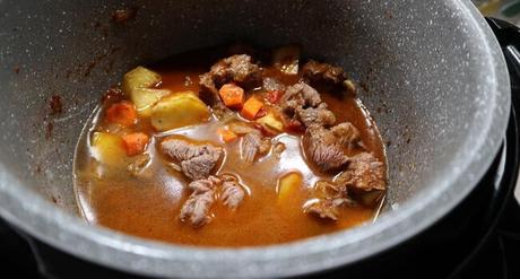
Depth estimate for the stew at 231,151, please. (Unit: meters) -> 0.651
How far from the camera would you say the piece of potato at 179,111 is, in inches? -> 26.2
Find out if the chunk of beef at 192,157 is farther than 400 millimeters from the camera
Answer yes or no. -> yes
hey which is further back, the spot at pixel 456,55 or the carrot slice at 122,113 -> carrot slice at 122,113
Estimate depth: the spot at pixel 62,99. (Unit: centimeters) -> 67.3
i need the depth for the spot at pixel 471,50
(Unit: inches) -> 22.0
